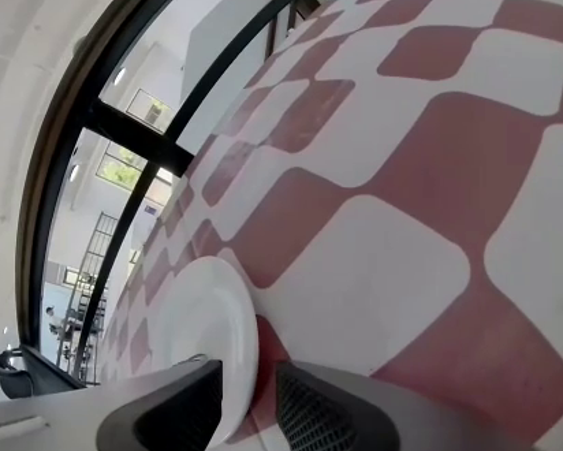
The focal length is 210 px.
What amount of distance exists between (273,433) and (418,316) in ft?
0.305

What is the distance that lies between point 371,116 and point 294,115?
0.263 feet

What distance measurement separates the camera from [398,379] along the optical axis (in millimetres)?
64

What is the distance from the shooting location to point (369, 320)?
8.3cm

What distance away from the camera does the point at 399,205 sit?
97mm

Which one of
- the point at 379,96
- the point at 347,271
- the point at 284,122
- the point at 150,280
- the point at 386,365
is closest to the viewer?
the point at 386,365

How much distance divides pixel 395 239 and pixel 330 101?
0.129 m

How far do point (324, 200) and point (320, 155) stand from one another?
38mm

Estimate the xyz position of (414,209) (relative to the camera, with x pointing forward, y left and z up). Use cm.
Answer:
(9.1, -6.2, 0.9)

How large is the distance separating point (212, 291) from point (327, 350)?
9.0cm

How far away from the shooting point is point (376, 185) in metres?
0.109

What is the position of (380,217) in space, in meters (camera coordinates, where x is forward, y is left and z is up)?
(0.100, -0.049, 0.004)

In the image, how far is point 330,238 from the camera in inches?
4.47

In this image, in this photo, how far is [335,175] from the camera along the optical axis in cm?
12.9

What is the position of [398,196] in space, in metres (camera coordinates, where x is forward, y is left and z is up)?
(0.099, -0.058, 0.015)

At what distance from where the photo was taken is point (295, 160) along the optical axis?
15.9 cm

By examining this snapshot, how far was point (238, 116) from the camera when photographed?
0.280m

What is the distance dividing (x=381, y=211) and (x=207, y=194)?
200 millimetres

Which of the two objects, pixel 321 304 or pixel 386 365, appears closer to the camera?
pixel 386 365

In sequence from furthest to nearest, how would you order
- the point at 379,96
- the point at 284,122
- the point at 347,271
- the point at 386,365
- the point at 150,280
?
the point at 150,280, the point at 284,122, the point at 379,96, the point at 347,271, the point at 386,365

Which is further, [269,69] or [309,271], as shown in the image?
[269,69]

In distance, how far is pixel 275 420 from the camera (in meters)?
0.081
